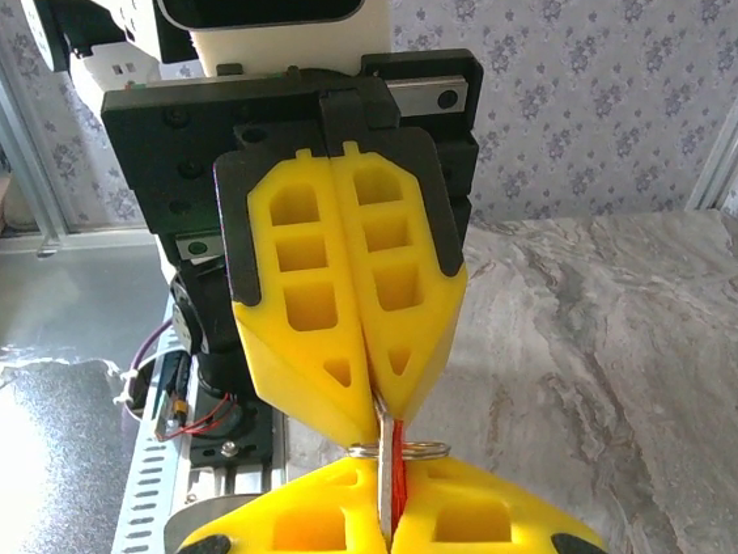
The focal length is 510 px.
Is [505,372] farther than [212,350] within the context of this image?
Yes

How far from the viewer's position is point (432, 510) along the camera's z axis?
70 mm

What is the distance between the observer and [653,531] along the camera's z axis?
39.6 centimetres

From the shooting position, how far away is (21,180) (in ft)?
2.159

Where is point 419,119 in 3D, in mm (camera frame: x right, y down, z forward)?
(15, -47, 152)

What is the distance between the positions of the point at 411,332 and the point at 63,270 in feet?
2.202

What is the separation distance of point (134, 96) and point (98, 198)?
66.9cm

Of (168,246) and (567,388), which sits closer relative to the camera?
(168,246)

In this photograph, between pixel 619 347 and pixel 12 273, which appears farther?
pixel 12 273

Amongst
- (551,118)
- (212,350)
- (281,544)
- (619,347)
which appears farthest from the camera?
(551,118)

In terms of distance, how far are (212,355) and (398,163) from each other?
358 millimetres

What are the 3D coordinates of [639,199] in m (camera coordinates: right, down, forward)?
(0.462, -0.132, 0.857)

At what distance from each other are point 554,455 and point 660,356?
0.197 meters

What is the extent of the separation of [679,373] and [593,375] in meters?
0.095

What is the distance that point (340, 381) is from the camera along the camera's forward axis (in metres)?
0.103

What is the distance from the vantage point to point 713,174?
0.833 metres

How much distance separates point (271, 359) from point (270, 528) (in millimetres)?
41

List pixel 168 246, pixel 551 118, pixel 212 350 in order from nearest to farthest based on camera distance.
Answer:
pixel 168 246 < pixel 212 350 < pixel 551 118

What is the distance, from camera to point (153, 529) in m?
0.396

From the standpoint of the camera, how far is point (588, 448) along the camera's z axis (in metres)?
0.456

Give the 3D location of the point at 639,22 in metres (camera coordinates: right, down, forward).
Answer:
(0.365, -0.343, 0.677)

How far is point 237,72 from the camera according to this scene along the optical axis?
0.464 feet

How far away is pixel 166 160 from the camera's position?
13.3 centimetres
